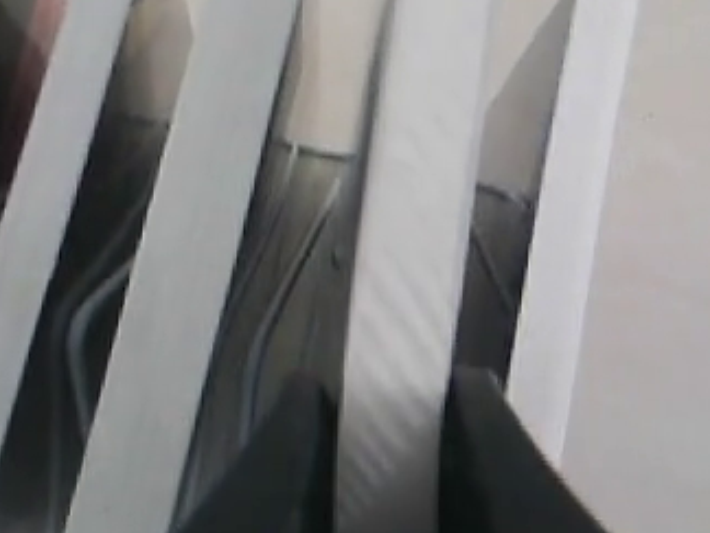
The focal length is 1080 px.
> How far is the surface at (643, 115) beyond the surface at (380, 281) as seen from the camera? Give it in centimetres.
31.3 cm
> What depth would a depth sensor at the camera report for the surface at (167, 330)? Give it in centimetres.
19.1 cm
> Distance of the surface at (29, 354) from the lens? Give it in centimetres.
19.5 cm
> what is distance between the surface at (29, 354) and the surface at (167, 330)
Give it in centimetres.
2.5 cm
